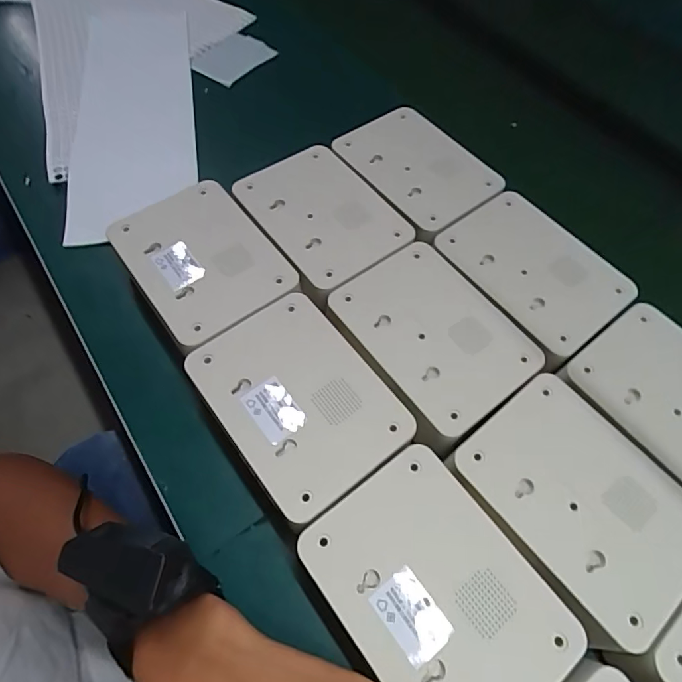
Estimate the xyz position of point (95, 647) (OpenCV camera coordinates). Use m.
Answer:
(-0.199, 0.248, 0.363)

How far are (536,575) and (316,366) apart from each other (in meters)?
0.181

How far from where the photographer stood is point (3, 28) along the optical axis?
0.544 m

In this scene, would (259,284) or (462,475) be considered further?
(259,284)

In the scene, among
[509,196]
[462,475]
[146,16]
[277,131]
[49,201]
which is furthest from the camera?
[277,131]

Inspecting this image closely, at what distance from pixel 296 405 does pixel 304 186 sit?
19.4 cm

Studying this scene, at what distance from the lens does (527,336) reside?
32.5 cm

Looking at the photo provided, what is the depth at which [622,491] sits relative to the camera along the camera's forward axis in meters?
0.277

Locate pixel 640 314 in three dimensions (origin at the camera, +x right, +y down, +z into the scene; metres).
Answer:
(0.227, -0.020, 0.340)

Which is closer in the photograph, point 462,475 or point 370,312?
point 462,475

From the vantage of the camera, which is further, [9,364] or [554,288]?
[9,364]

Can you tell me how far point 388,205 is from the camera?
378mm

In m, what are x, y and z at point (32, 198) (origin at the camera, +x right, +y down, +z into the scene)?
(-0.301, -0.139, 0.437)

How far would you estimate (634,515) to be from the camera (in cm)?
27.1

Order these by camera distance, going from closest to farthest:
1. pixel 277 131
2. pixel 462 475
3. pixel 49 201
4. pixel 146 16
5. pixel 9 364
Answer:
pixel 462 475 → pixel 49 201 → pixel 146 16 → pixel 277 131 → pixel 9 364

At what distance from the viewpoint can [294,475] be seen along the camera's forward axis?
27.7 centimetres

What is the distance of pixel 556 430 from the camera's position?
0.968 feet

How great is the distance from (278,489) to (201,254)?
0.190 metres

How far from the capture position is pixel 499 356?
12.52 inches

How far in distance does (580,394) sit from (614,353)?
0.151 feet

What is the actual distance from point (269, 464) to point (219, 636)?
0.299 feet

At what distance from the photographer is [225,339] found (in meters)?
0.316

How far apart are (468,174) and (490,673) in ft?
1.192
